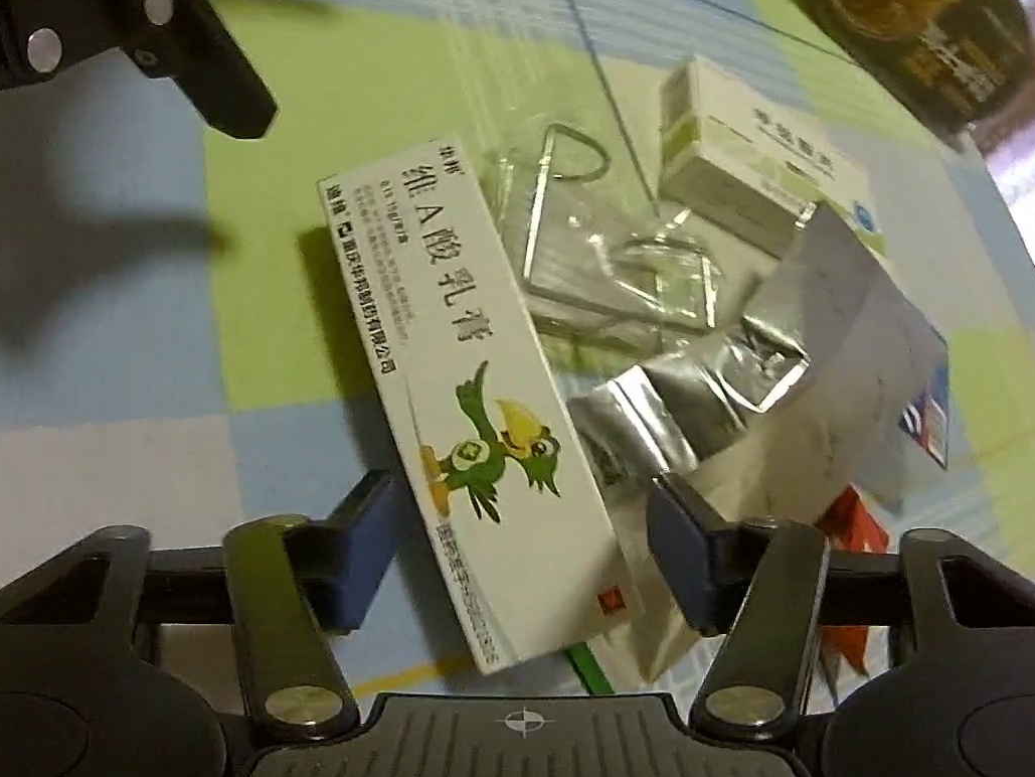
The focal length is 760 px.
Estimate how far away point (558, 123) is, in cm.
26.4
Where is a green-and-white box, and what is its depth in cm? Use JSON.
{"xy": [522, 535], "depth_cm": 14.5}
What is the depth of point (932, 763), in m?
0.044
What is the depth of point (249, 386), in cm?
16.0
